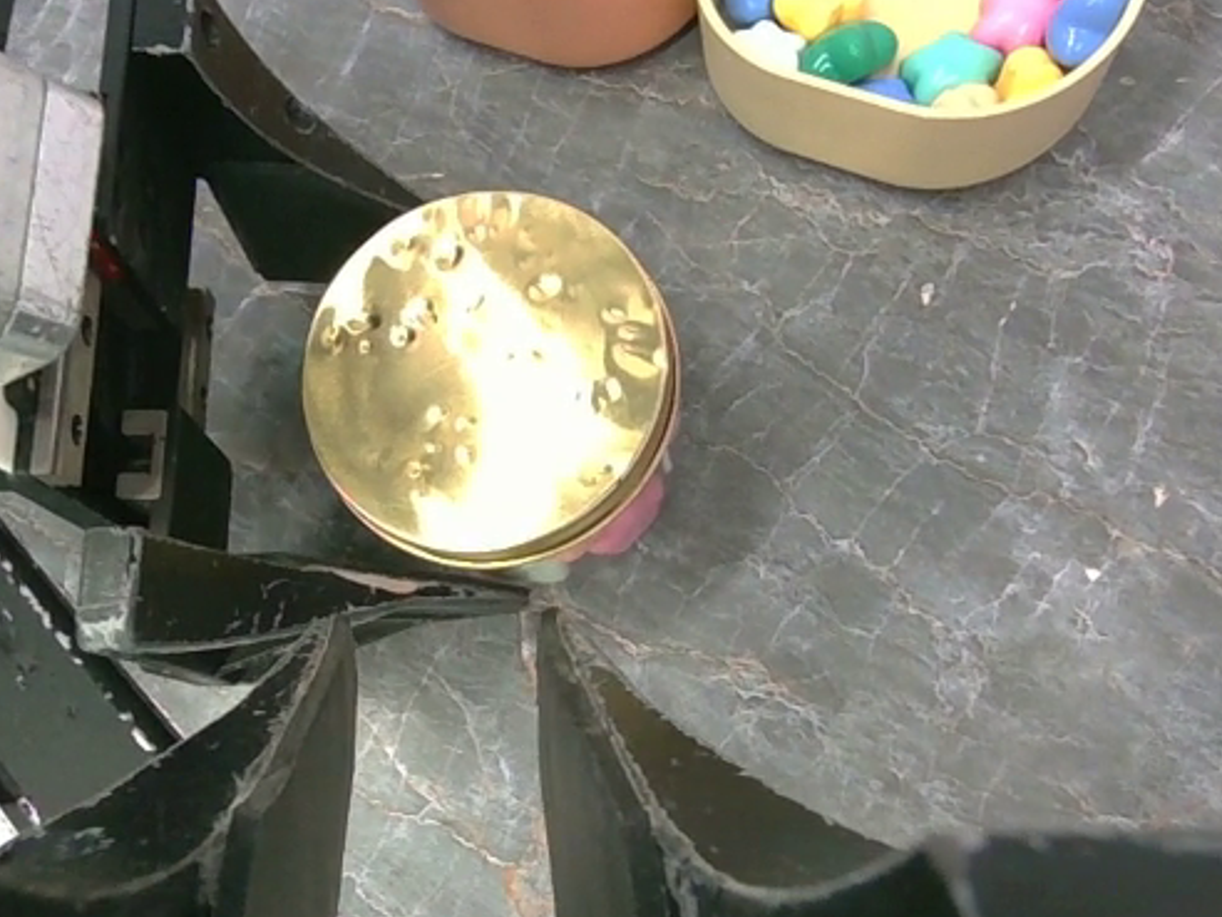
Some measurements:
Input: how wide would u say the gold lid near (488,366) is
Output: about 8.0 cm
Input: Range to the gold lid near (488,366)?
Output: about 22.9 cm
